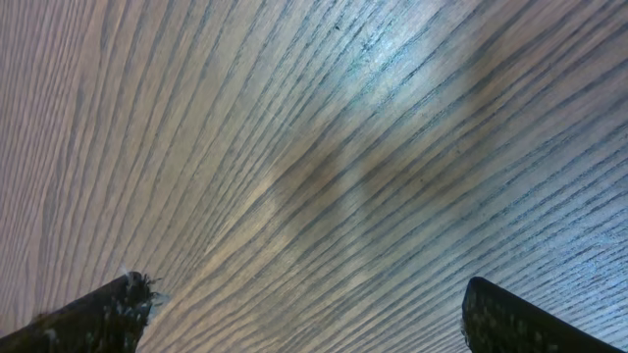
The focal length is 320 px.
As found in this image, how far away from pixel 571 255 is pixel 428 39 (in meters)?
0.098

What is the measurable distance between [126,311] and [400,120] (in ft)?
0.360

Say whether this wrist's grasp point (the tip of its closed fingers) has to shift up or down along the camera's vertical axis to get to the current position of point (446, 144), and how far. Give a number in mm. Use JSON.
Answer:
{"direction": "up", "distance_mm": 47}

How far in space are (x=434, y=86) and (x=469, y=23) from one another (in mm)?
23

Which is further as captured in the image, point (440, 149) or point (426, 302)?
point (426, 302)

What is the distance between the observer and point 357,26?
0.395ft

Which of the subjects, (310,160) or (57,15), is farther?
(57,15)

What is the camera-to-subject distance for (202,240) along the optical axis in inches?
7.40

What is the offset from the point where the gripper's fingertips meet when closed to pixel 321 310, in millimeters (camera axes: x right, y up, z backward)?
(6, -39, -78)

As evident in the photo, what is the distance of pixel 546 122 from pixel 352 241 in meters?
0.090

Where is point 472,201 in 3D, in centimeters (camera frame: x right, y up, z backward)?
(6.4, -1.1, -12.6)

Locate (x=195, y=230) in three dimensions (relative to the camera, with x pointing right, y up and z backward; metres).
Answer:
(-0.068, -0.033, -0.188)

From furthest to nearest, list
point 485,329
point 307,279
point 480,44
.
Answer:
point 307,279 > point 480,44 > point 485,329

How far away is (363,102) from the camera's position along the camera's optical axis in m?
0.129

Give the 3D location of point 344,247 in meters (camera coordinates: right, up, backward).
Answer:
(0.016, -0.035, -0.154)

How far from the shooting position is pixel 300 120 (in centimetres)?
14.1

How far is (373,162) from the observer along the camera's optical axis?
5.33 inches

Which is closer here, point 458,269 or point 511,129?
point 511,129

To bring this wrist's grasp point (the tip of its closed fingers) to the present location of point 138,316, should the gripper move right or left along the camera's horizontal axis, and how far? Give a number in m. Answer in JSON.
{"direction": "left", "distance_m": 0.047}

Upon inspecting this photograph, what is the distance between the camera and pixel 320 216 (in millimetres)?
154

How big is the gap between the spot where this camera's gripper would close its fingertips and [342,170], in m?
0.061

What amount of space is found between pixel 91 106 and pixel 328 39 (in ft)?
0.487

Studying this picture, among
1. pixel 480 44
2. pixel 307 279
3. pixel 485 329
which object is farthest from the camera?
pixel 307 279

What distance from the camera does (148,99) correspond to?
16.8 cm

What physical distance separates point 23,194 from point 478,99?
1.026 ft

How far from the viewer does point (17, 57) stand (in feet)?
0.636

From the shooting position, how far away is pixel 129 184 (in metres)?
0.195
